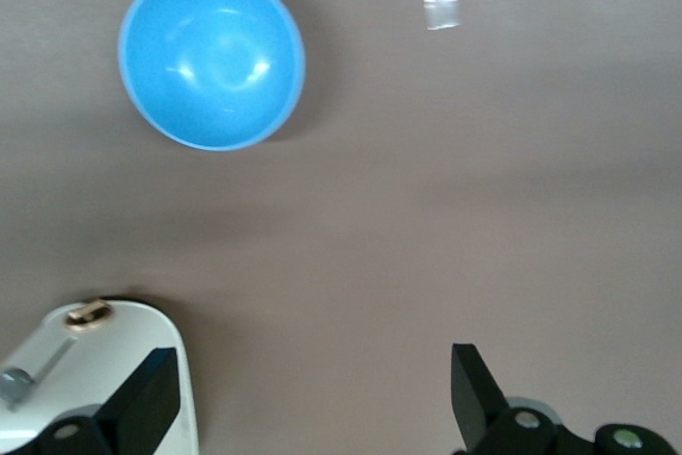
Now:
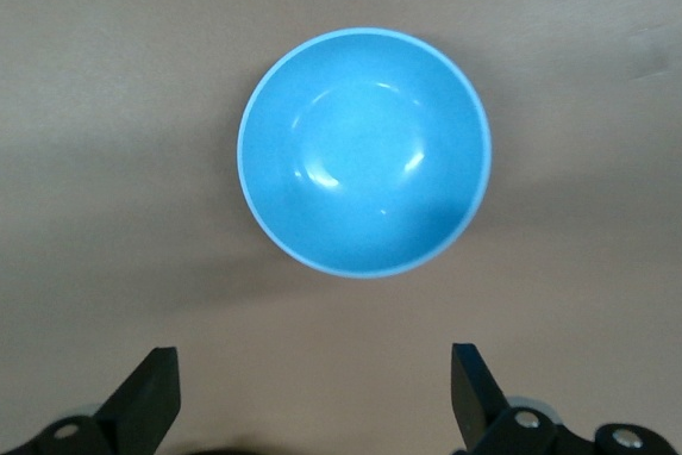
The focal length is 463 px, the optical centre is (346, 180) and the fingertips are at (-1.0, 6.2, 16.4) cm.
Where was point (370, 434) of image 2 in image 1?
[235, 289]
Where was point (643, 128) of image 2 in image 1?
[439, 66]
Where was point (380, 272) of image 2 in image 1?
[234, 145]
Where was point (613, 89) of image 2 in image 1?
[416, 35]
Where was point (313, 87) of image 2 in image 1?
[181, 12]
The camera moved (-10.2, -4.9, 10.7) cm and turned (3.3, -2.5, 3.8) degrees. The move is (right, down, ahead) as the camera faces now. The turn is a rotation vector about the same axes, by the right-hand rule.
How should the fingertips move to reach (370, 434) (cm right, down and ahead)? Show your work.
In image 1: (235, 289)
Lens distortion: small
With the camera's turn undone = (235, 289) rotated by (-3.3, 2.5, -3.8) degrees = (263, 323)
Shift in y = 323 - 434 = -111 px
Pixels from centre = 323 - 180 = 143 px
Depth = (focal length · move down - pixels from centre · move ahead) / shift = (463 · (-4.9) - 143 · 10.7) / (-111) = (-2268.7 - 1530.1) / (-111) = -3798.8 / (-111) = 34.2 cm
Right of the camera = (x - centre x) · depth / focal length = (370 - 346) · 34.2 / 463 = 1.8 cm
Down from the camera = (y - centre y) · depth / focal length = (434 - 180) · 34.2 / 463 = 18.8 cm
From the fingertips = (right, down, depth) - fingertips = (1.8, 18.8, 34.2) - (-1.0, 6.2, 16.4) = (2.8, 12.6, 17.8) cm
Between the fingers? no
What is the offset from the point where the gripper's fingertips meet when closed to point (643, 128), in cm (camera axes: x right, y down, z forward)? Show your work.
In image 1: (439, 66)
Lens distortion: small
With the camera's turn undone = (439, 66) rotated by (-3.3, 2.5, -3.8) degrees = (452, 86)
Shift in x = 452 - 643 = -191 px
Pixels from centre = 452 - 346 = 106 px
Depth = (focal length · move right - pixels from centre · move ahead) / shift = (463 · (-10.2) - 106 · 10.7) / (-191) = (-4722.6 - 1134.2) / (-191) = -5856.8 / (-191) = 30.7 cm
Right of the camera ≈ 20.0 cm
Down from the camera ≈ -3.5 cm
From the fingertips = (right, down, depth) - fingertips = (20.0, -3.5, 30.7) - (-1.0, 6.2, 16.4) = (21.0, -9.7, 14.3) cm
Between the fingers? no
